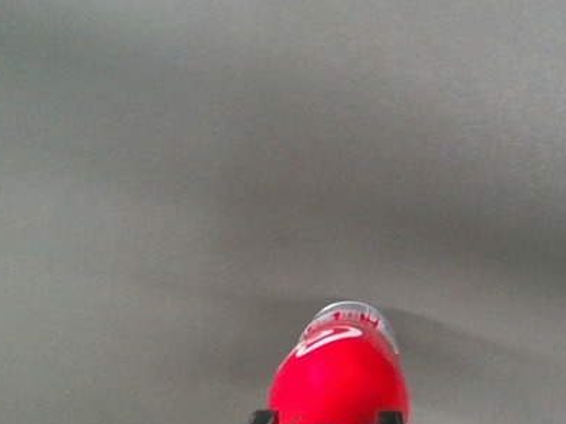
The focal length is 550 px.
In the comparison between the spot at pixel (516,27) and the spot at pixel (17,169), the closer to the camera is the spot at pixel (516,27).
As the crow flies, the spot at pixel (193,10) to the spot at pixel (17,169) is 15.1 centimetres.
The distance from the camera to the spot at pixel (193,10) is 35.3 centimetres.
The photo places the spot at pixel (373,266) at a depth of 33.0 centimetres.
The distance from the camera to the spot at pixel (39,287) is 37.4 centimetres.
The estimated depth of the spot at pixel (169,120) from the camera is 35.6 centimetres.
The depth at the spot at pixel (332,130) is 33.5 centimetres.
